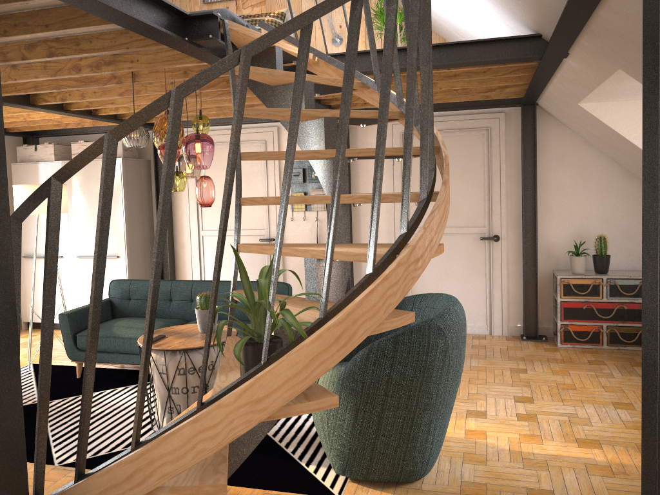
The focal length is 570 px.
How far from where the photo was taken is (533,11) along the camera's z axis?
10.5 feet

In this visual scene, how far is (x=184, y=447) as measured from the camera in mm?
1817

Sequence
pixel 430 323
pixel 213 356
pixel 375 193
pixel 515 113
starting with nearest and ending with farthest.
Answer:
pixel 375 193, pixel 430 323, pixel 213 356, pixel 515 113

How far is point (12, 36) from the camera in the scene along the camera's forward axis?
275 cm

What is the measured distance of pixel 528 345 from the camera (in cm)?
556

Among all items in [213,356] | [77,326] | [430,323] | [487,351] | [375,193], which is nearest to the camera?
[375,193]

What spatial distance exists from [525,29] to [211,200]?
242cm

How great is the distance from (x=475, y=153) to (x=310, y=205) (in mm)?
1865

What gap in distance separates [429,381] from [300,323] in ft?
3.75

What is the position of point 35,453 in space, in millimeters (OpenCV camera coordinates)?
(-1036, 810, 2010)

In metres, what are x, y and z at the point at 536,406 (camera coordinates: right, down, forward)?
(1.47, 1.30, 4.07)

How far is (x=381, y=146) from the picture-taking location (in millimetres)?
2140

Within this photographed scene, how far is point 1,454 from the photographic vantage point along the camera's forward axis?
68.1 inches

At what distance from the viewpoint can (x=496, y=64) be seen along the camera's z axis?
12.1 ft

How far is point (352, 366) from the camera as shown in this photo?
2.92 m

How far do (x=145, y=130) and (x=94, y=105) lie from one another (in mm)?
1437

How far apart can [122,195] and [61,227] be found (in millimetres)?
903

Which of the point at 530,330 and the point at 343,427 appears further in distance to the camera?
the point at 530,330

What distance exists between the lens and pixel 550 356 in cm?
519

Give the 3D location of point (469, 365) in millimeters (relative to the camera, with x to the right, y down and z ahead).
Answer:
(1228, 1249, 5027)

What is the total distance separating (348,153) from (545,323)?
154 inches

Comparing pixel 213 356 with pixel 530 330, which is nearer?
pixel 213 356

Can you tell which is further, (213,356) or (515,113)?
(515,113)
